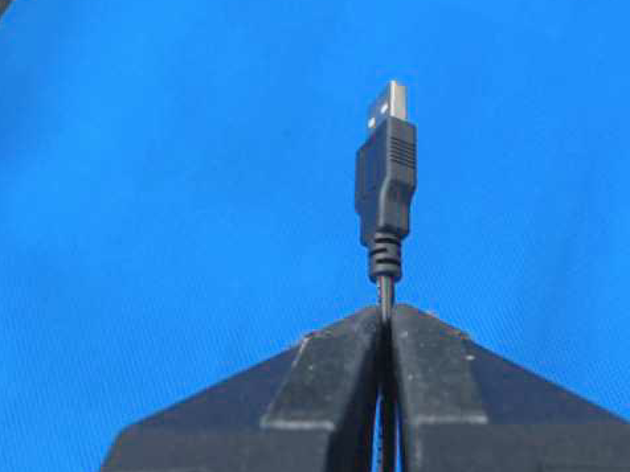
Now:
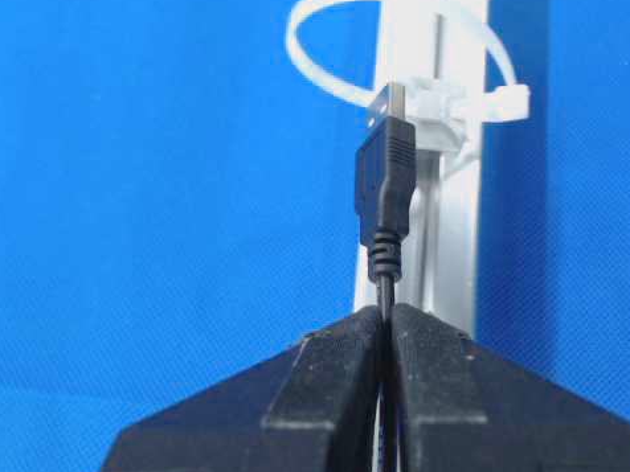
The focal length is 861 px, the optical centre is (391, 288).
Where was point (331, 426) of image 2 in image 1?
on the gripper
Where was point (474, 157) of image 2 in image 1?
out of view
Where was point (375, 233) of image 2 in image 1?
moved
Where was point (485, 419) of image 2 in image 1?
on the gripper
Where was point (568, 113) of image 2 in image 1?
out of view
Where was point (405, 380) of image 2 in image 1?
on the gripper
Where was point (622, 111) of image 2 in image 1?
out of view
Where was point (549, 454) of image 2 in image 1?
on the gripper
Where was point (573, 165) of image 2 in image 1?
out of view
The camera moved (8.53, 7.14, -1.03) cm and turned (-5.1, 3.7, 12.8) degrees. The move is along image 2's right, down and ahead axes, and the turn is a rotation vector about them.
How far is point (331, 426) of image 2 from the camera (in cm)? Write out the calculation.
Same point in image 1: it moves with the camera, so can't triangulate
Depth by eye ≈ 9.8 cm
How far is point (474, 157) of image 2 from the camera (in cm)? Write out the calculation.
Same point in image 1: out of view, so can't triangulate
Depth by eye ≈ 21.7 cm
